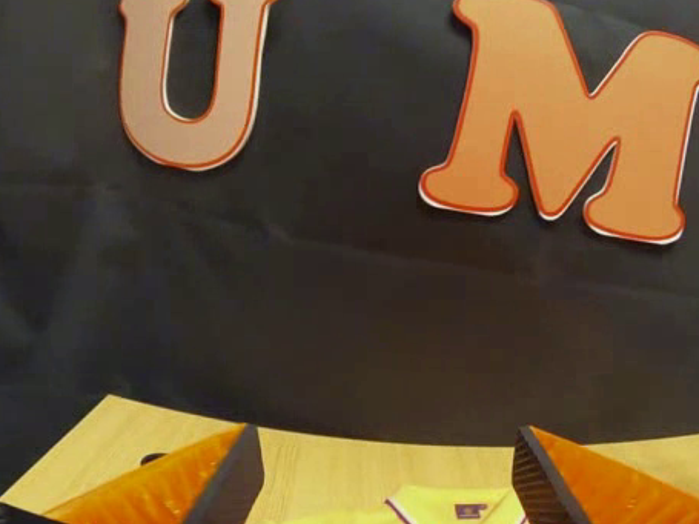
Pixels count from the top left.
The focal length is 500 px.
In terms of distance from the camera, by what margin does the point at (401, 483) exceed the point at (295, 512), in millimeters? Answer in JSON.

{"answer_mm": 73}

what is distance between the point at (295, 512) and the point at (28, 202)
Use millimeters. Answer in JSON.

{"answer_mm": 613}

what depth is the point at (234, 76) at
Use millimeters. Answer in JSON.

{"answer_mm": 591}

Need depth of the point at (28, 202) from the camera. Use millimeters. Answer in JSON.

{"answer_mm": 636}

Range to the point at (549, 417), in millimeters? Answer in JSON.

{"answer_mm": 662}

